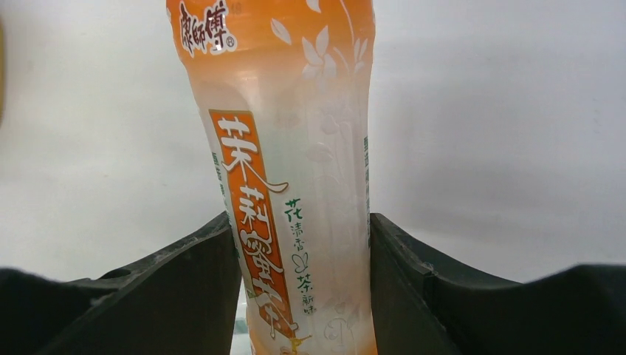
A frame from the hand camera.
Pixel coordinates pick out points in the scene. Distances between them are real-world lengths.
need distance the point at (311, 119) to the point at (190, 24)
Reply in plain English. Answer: A straight line from the point at (311, 119) to the point at (190, 24) would be 38mm long.
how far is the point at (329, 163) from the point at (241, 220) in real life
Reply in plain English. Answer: The straight-line distance between the point at (241, 220) and the point at (329, 163) is 33mm.
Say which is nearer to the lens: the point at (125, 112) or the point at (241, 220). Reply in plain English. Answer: Comparing how far the point at (125, 112) and the point at (241, 220) are from the camera, the nearer is the point at (241, 220).
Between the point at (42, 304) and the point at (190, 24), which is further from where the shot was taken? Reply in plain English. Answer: When the point at (190, 24) and the point at (42, 304) are compared by camera distance, the farther is the point at (190, 24).
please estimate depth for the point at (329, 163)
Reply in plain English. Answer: The estimated depth of the point at (329, 163) from the camera is 89mm.
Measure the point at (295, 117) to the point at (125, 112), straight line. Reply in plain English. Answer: From the point at (295, 117) to the point at (125, 112) it is 364mm.
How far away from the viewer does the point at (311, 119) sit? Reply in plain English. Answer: The point at (311, 119) sits 83mm from the camera.
